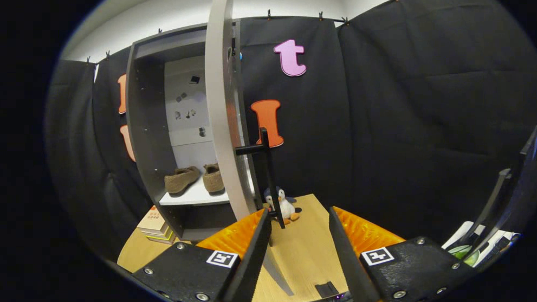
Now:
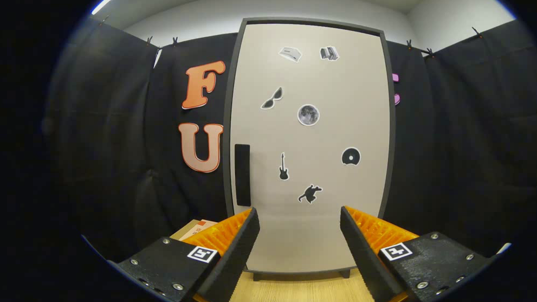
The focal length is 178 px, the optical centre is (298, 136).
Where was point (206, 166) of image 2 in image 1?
hidden
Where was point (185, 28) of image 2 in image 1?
[115, 40]
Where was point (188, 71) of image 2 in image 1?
[119, 80]
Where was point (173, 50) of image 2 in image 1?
[107, 63]
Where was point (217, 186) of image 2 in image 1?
hidden
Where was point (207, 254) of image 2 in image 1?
on the gripper
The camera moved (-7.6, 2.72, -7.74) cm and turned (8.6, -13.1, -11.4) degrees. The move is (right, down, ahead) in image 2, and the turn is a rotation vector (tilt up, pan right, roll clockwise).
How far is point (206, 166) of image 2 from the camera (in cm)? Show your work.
In image 1: hidden, so can't triangulate
Estimated depth ≈ 93.4 cm
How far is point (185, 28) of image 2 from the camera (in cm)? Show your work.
In image 1: (115, 40)
Lens distortion: too large to triangulate
Estimated depth ≈ 100.1 cm
